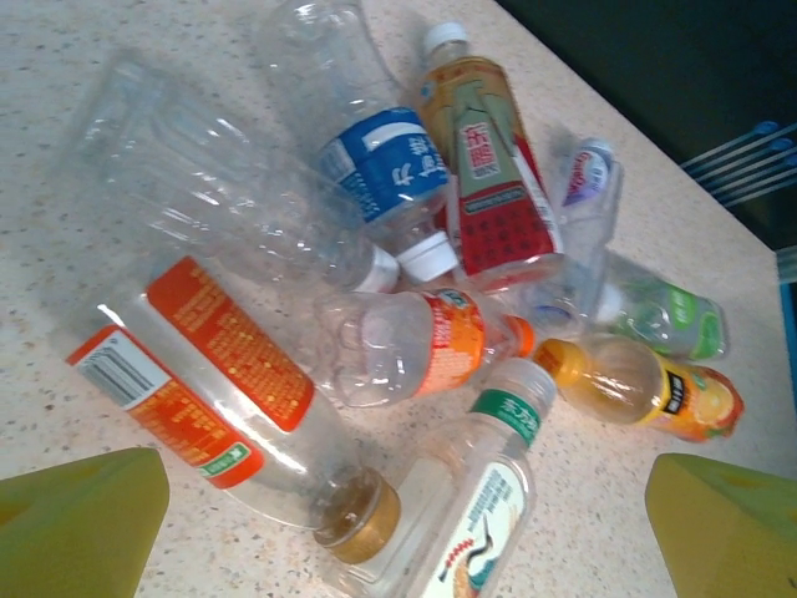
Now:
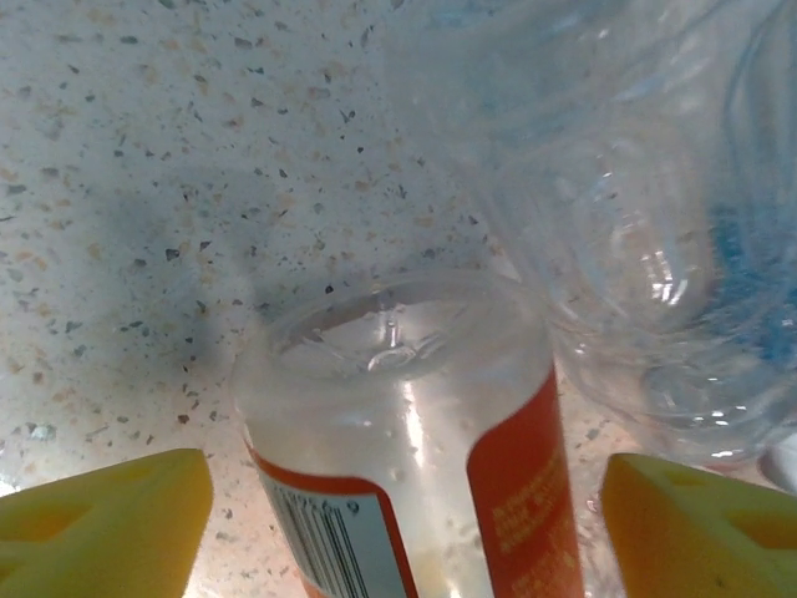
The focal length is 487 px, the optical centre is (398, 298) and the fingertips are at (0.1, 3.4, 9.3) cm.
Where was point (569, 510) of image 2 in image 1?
[237, 315]
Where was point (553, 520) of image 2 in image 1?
[218, 317]
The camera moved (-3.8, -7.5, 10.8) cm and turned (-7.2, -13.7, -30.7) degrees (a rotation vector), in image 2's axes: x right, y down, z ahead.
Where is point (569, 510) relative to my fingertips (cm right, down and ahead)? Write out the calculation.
Same point in image 1: (237, 315)
Lens distortion: small
With the camera's turn undone = (237, 315) rotated by (7.2, 13.7, 30.7) degrees = (382, 205)
Shift in y = 205 - 510 = -305 px
Pixels from centre = 205 - 298 = -93 px
Depth = (focal length * move down - pixels from centre * move ahead) / shift = (487 * (-7.5) - (-93) * 10.8) / (-305) = (-3652.5 - (-1004.4)) / (-305) = -2648.1 / (-305) = 8.7 cm
Right of the camera = (x - centre x) * depth / focal length = (569 - 398) * 8.7 / 487 = 3.1 cm
Down from the camera = (y - centre y) * depth / focal length = (510 - 298) * 8.7 / 487 = 3.8 cm
Offset = (right, down, depth) - fingertips = (3.1, 3.8, 8.7) - (0.1, 3.4, 9.3) = (3.0, 0.4, -0.6) cm
Between the fingers? maybe
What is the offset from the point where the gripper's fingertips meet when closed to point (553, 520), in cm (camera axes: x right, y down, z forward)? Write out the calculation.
Same point in image 1: (218, 317)
Lens distortion: small
With the camera's turn undone = (218, 317) rotated by (7.2, 13.7, 30.7) degrees = (366, 198)
Shift in y = 198 - 520 = -322 px
Pixels from centre = 198 - 298 = -100 px
Depth = (focal length * move down - pixels from centre * move ahead) / shift = (487 * (-7.5) - (-100) * 10.8) / (-322) = (-3652.5 - (-1080)) / (-322) = -2572.5 / (-322) = 8.0 cm
Right of the camera = (x - centre x) * depth / focal length = (553 - 398) * 8.0 / 487 = 2.5 cm
Down from the camera = (y - centre y) * depth / focal length = (520 - 298) * 8.0 / 487 = 3.6 cm
Offset = (right, down, depth) - fingertips = (2.5, 3.6, 8.0) - (0.1, 3.4, 9.3) = (2.4, 0.2, -1.3) cm
Between the fingers? maybe
